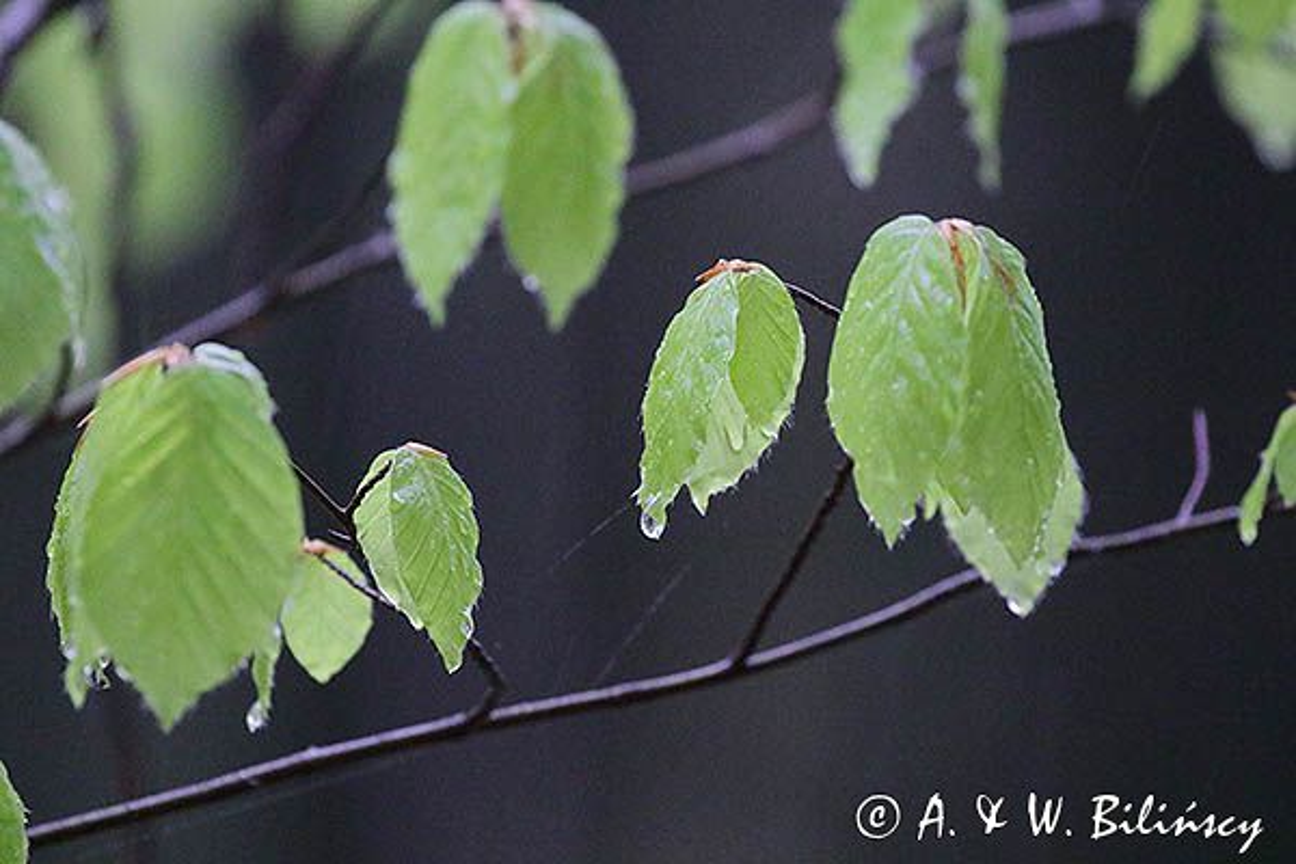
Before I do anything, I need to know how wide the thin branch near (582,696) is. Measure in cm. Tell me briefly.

About 0.3 centimeters across.

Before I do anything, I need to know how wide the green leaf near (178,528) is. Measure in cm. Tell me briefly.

About 2.8 centimeters across.

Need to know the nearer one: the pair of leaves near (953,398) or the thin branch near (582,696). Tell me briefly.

It's the pair of leaves.

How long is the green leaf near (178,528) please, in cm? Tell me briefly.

That's around 4.4 centimeters.

